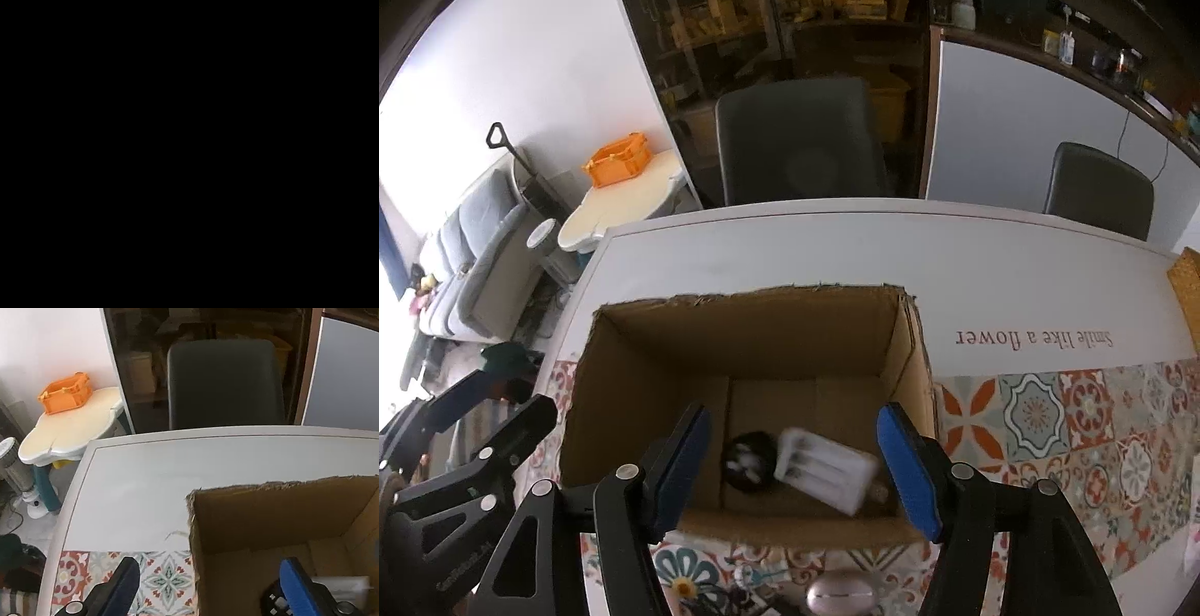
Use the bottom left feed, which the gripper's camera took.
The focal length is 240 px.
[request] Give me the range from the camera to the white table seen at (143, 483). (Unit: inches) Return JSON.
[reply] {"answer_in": 17.6}
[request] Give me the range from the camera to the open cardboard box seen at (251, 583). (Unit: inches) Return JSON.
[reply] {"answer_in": 11.1}
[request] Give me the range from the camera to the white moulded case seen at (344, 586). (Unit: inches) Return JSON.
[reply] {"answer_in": 8.6}
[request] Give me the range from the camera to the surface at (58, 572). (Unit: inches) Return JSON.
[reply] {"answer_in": 12.9}
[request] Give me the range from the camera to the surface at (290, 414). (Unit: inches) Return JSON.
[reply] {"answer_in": 46.2}
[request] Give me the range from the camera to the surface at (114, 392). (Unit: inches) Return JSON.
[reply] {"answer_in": 51.8}
